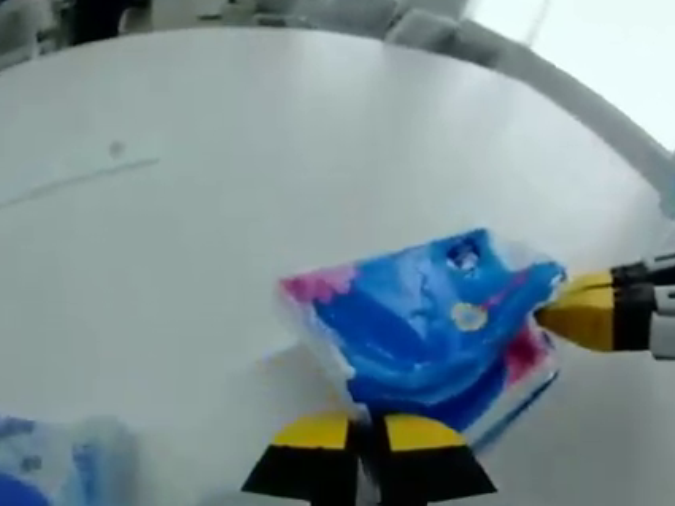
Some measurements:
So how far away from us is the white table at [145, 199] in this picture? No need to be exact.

217 millimetres

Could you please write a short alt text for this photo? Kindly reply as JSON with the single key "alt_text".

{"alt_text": "Wrist-camera view of yellow-tipped grippers holding a colourful item above a pale surface."}

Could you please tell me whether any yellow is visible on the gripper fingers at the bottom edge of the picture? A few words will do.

Yes, their tips are yellow.

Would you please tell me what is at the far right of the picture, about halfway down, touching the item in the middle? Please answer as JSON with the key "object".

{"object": "another gripper with yellow tips"}

